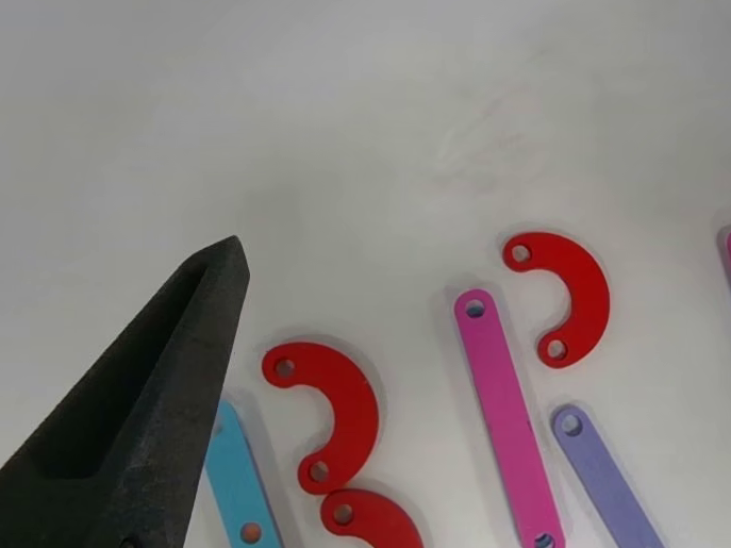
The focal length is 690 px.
Let me know the depth of the spot at [652, 278]. Answer in cm. Digits only. 33.1
Estimate the camera's range to the spot at [258, 243]. Answer in cm. Digits only. 34.9
What's the depth to the spot at [275, 352] (cm)? Digits only. 33.2
Could you tell me how far apart the spot at [275, 352] and the spot at [265, 251] really are (cm)? Digits only. 5.1
